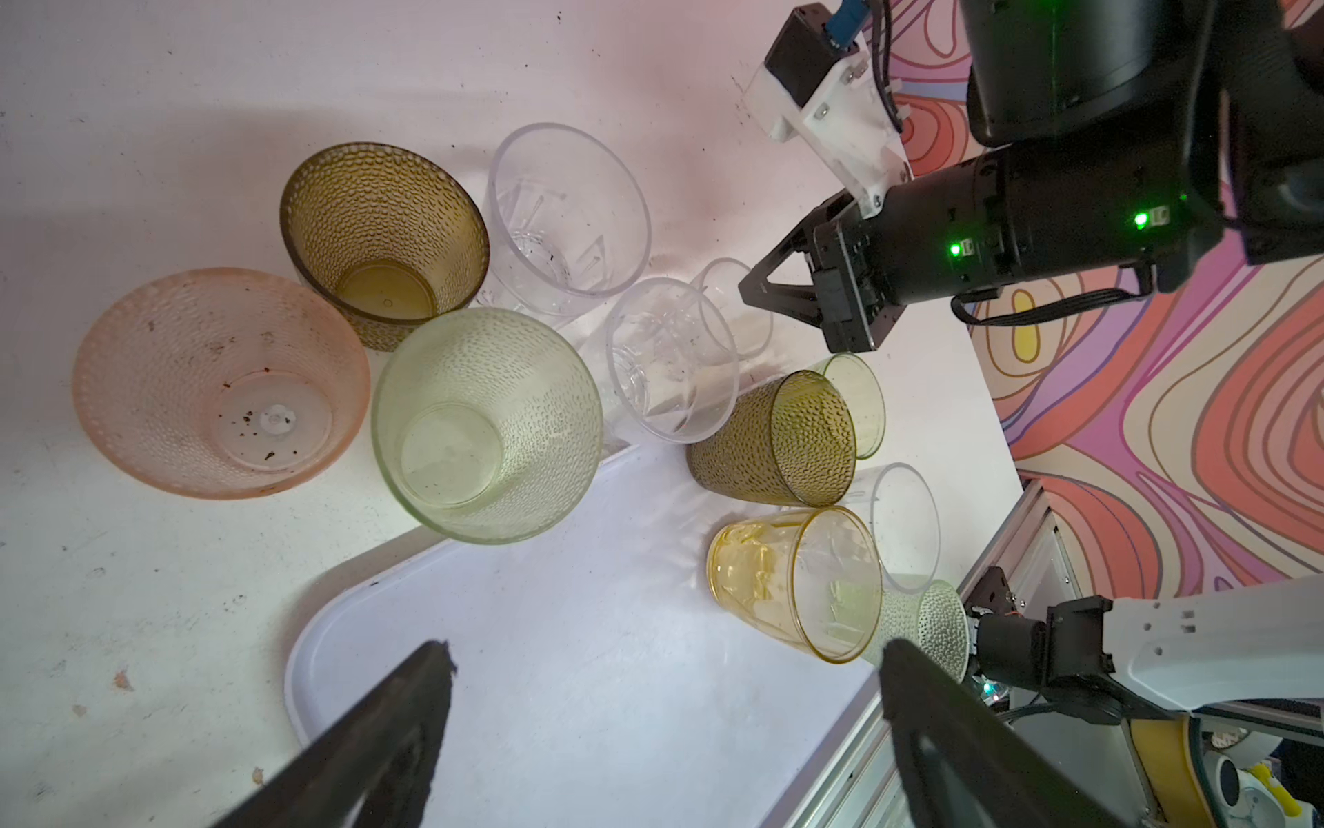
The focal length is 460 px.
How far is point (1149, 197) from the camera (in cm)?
16.4
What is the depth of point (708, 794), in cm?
30.4
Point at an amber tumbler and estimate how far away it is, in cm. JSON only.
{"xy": [779, 458], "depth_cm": 26.7}
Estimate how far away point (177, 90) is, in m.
0.220
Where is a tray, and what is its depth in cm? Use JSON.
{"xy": [664, 722], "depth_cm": 29.6}
